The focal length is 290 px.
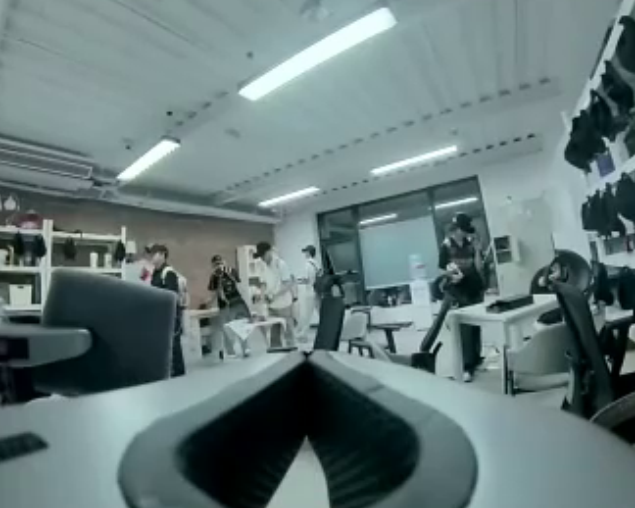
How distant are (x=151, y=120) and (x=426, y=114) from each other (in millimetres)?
3206

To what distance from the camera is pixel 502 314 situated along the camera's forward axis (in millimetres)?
1837

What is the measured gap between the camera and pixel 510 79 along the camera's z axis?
2.543 metres

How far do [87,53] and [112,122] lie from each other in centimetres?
106.4

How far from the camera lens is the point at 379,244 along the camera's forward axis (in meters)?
4.924

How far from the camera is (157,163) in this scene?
12.159ft

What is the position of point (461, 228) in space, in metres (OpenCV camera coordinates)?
(1.445, -0.229, 2.791)

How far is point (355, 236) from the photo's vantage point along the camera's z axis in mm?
4749

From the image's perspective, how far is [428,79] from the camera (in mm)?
2545

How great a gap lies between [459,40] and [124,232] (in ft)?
14.508

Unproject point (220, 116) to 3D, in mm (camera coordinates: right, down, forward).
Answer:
(-941, -1305, 2557)

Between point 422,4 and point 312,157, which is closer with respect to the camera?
point 422,4

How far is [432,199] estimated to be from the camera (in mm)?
4680

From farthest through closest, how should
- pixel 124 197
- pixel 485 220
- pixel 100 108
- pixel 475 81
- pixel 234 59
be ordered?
pixel 485 220 → pixel 124 197 → pixel 475 81 → pixel 100 108 → pixel 234 59

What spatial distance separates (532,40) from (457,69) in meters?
0.766

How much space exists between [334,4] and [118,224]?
3.961m

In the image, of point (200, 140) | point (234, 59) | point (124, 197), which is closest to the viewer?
point (234, 59)

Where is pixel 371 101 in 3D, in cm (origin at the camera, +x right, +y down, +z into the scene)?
(59.3, -163.9, 288.7)

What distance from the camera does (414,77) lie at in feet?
8.213

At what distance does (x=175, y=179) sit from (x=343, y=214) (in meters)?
2.807

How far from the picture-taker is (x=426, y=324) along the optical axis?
16.361 feet

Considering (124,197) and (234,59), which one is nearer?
(234,59)
